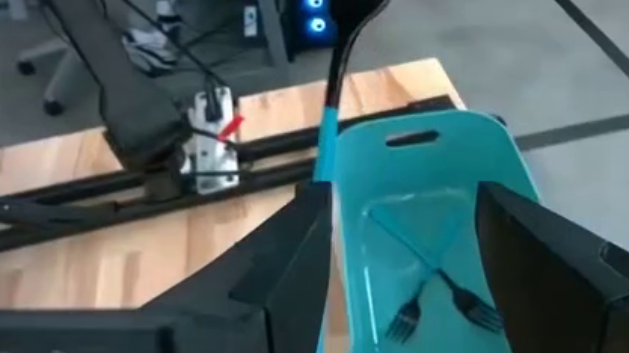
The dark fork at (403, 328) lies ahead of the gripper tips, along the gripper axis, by 28.2 cm.
